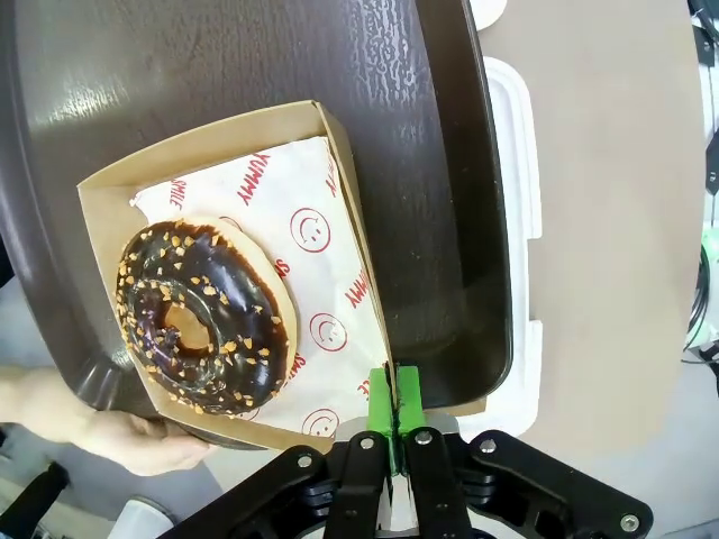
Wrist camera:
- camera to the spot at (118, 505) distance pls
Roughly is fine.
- 245 centimetres.
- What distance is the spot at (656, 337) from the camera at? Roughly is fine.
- 44 centimetres.
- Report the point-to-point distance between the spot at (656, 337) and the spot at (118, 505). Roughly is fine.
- 352 centimetres.
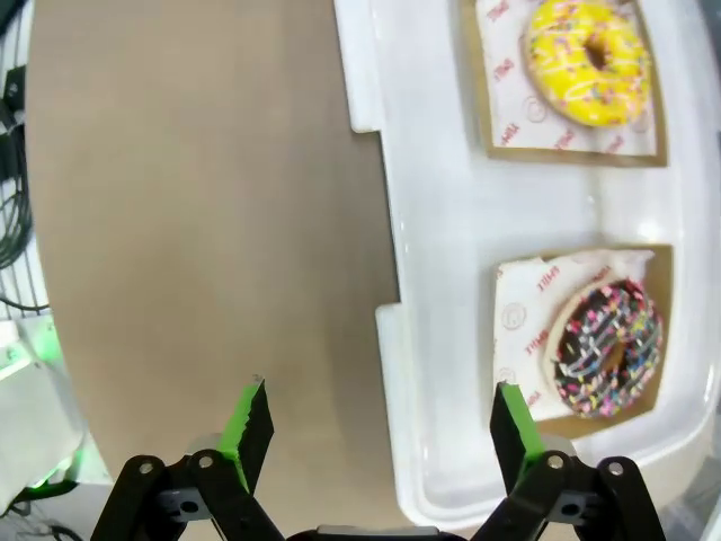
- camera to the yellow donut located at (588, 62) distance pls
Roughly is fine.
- 20 centimetres.
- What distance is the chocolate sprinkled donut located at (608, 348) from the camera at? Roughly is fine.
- 23 centimetres.
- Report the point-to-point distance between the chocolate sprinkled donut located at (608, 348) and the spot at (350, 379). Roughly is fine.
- 17 centimetres.
